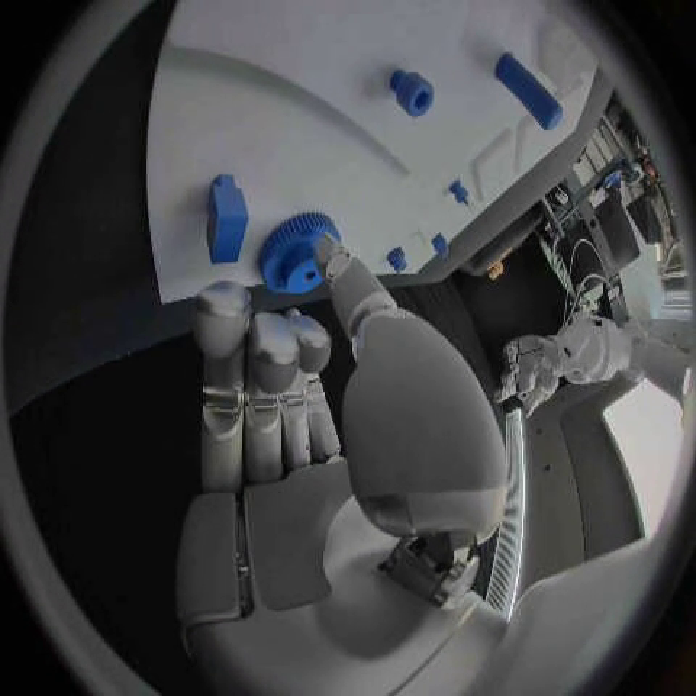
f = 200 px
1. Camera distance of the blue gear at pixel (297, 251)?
About 11.7 cm.
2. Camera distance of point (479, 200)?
About 20.7 cm.
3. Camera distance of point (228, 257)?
About 7.2 cm.
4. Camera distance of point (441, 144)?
About 10.0 cm.
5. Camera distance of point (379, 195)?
About 13.0 cm.
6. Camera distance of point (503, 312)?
About 227.9 cm.
